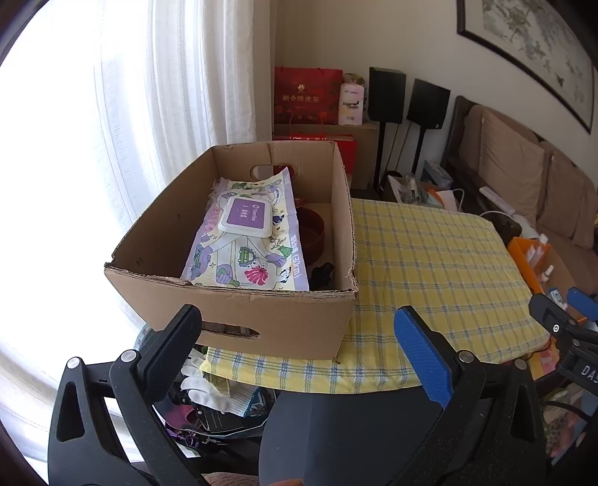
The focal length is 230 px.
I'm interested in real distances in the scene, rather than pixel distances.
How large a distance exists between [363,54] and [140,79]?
40.93 inches

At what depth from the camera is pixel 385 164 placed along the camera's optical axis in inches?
45.16

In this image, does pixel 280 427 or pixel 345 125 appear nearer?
pixel 280 427

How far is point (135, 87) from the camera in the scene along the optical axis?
235mm

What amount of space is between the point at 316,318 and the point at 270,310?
37 mm

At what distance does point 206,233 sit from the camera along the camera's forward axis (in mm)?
281

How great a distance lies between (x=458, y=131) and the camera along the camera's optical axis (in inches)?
36.08

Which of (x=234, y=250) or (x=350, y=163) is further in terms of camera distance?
(x=350, y=163)

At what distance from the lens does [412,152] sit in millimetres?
1072

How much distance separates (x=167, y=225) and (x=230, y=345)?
19.3cm

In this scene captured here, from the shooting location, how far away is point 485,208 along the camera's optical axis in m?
0.63

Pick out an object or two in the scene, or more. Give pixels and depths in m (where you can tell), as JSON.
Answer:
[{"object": "large wipes pack", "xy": [247, 239], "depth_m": 0.281}, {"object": "dark red bowl", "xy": [312, 236]}]

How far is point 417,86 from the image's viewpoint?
2.513ft

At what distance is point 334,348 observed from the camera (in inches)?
8.45

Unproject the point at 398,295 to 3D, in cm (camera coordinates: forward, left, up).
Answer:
(31.9, -15.4, -8.3)

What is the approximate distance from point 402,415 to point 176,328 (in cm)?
27.5

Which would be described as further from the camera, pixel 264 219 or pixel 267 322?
pixel 264 219

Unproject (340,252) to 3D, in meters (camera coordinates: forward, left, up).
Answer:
(0.273, -0.052, -0.014)
